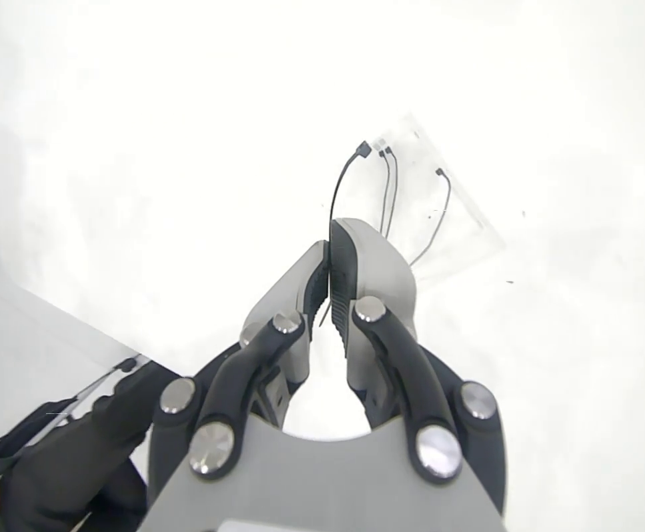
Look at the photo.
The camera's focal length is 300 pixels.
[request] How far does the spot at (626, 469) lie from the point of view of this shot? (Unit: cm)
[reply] 21.7
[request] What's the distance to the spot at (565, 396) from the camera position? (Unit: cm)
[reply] 21.5
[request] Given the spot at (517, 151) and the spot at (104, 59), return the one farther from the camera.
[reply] spot at (104, 59)
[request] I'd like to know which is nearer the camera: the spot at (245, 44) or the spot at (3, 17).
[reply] spot at (245, 44)
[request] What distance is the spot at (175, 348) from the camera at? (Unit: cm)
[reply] 33.6
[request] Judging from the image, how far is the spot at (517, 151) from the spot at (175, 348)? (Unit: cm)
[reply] 36.1
